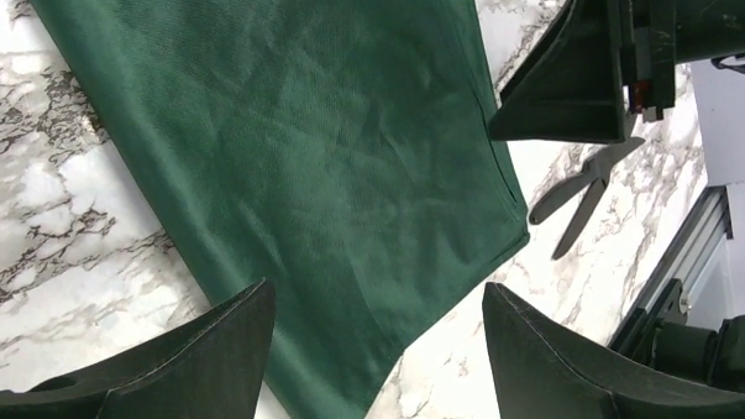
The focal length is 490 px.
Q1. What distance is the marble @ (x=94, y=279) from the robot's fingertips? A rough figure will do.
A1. Approximately 13 cm

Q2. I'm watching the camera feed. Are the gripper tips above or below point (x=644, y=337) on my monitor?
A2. Above

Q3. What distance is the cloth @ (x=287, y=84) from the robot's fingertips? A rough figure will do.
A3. Approximately 15 cm

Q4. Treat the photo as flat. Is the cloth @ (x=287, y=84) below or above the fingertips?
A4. Above

